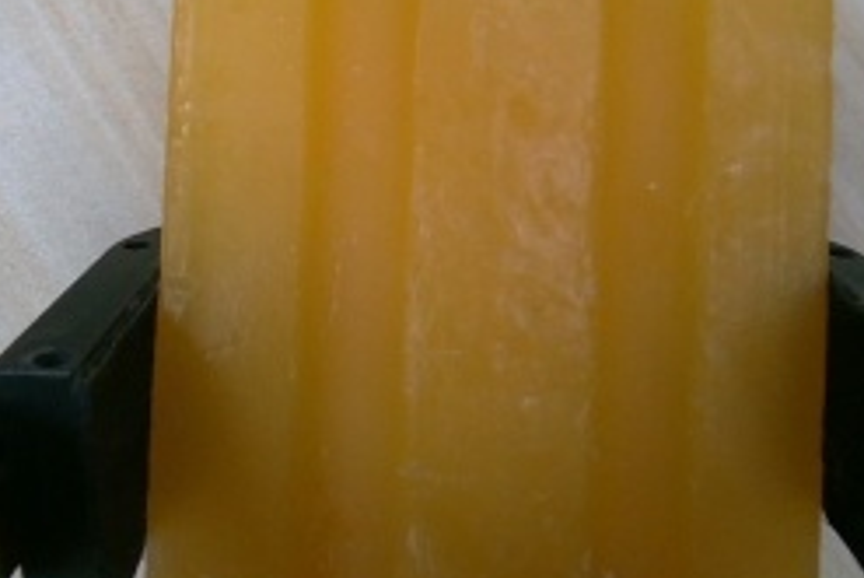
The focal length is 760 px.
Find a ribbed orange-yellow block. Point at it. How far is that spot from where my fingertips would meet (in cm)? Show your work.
Where the fingertips would meet: at (457, 254), depth ≈ 11.2 cm
Ribbed orange-yellow block: at (487, 422), depth ≈ 7.3 cm
Ahead = object depth − fingertip depth = 7.3 − 11.2 = -3.9 cm
Right of the fingertips ≈ 0.0 cm
Down from the fingertips ≈ 1.4 cm
Distance = √(ahead² + right² + down²) = √((-3.9)² + 0.0² + 1.4²) = 4.1 cm
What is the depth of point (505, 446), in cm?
7.3
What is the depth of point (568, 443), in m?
0.073
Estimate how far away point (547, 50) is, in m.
0.074
